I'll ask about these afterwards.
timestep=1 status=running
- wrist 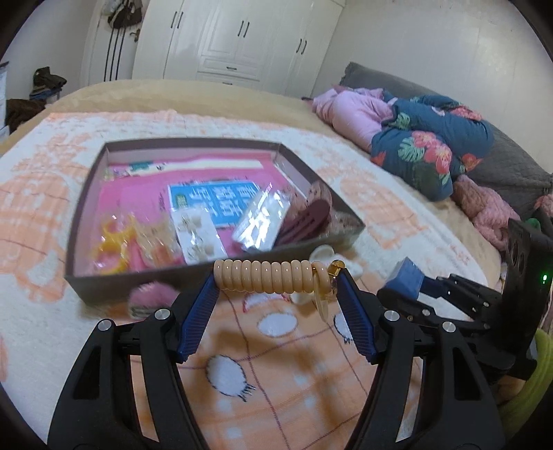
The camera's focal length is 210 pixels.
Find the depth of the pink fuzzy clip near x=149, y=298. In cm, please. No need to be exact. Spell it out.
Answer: Eleven centimetres
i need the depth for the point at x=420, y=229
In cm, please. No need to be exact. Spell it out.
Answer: Thirty-seven centimetres
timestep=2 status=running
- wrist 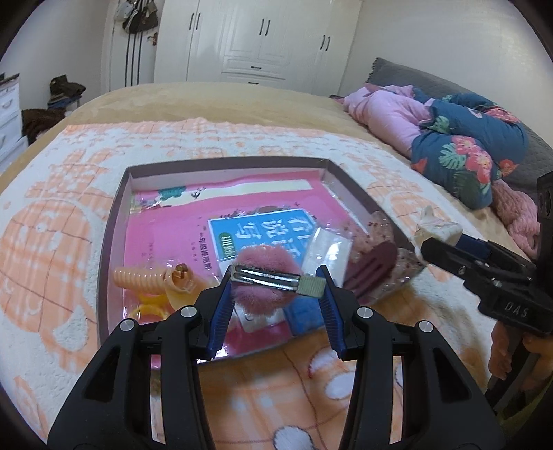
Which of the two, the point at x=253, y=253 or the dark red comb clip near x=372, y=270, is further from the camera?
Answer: The dark red comb clip near x=372, y=270
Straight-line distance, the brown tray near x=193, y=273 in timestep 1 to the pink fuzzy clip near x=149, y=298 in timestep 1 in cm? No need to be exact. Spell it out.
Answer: Four centimetres
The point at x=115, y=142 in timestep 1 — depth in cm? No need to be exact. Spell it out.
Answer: Twenty-two centimetres
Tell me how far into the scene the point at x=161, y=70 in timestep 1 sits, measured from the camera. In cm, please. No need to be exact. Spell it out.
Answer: One hundred seventy centimetres
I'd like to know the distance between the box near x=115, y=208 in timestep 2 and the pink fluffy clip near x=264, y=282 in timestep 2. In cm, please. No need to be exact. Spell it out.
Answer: Seventeen centimetres
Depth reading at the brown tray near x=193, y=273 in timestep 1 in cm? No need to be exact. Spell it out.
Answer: Fourteen centimetres
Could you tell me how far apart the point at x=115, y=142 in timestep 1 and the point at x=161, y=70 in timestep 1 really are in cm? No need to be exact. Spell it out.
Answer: Two hundred forty-one centimetres
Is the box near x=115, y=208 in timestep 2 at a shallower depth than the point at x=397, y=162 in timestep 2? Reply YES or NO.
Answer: YES
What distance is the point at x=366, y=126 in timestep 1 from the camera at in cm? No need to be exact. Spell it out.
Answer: Seventy-five centimetres
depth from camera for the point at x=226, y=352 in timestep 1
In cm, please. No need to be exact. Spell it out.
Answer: Thirteen centimetres
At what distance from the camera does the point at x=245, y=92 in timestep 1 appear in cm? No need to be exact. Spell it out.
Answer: One hundred sixteen centimetres
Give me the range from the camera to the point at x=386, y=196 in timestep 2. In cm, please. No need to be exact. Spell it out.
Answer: Thirty-six centimetres
